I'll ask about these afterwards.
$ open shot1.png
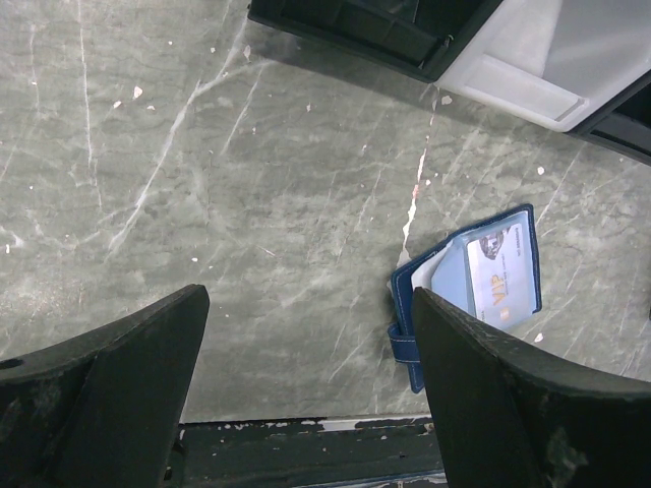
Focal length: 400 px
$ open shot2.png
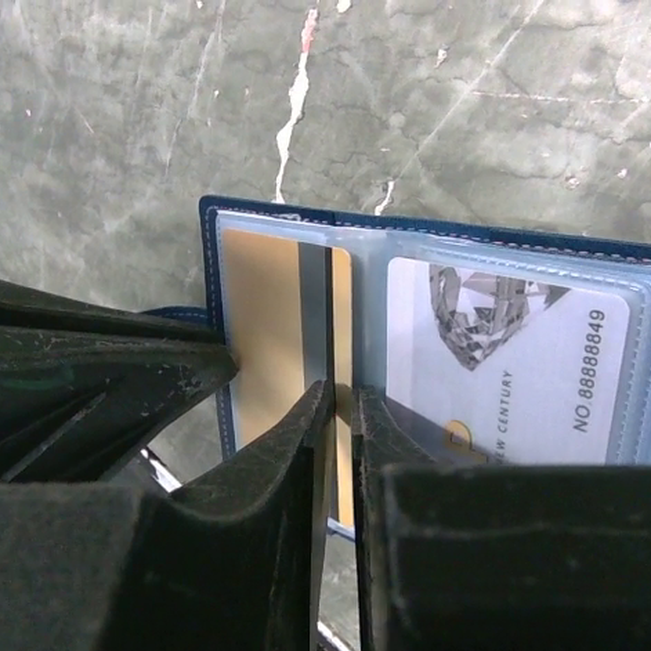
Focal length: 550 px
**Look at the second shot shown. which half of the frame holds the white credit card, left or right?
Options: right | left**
right

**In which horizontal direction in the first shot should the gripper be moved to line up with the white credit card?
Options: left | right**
right

